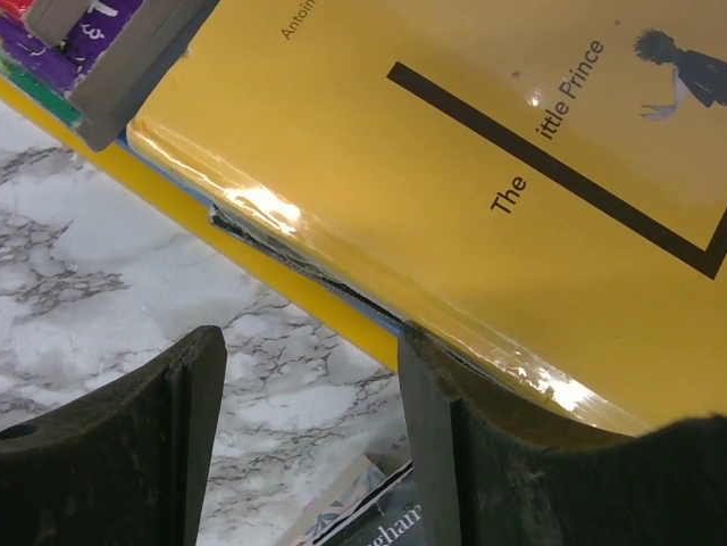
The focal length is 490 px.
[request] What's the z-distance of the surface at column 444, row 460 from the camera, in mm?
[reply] 91 mm
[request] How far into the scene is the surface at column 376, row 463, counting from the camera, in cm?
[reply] 31 cm
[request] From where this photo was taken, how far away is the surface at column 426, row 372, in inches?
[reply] 4 in
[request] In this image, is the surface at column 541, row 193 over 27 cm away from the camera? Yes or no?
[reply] No
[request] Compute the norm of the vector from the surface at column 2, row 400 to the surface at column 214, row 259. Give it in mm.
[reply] 155 mm
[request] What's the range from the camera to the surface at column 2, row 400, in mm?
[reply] 285 mm
